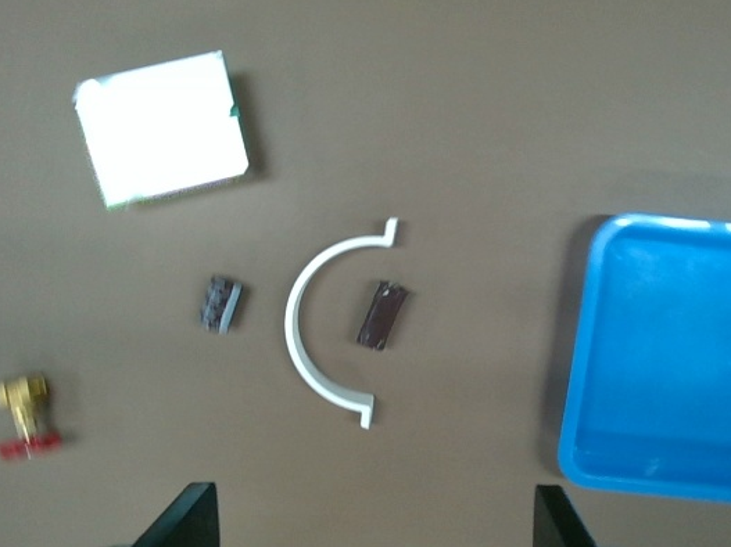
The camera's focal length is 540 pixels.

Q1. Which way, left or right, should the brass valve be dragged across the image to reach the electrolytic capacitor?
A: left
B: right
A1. B

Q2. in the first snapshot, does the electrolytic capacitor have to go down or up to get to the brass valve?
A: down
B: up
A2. A

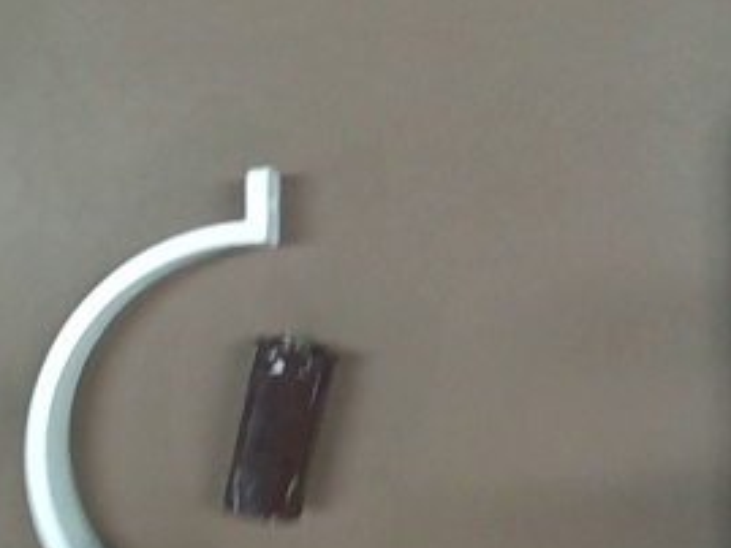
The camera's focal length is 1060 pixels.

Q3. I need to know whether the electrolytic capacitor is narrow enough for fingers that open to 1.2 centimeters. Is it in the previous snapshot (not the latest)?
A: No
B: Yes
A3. A

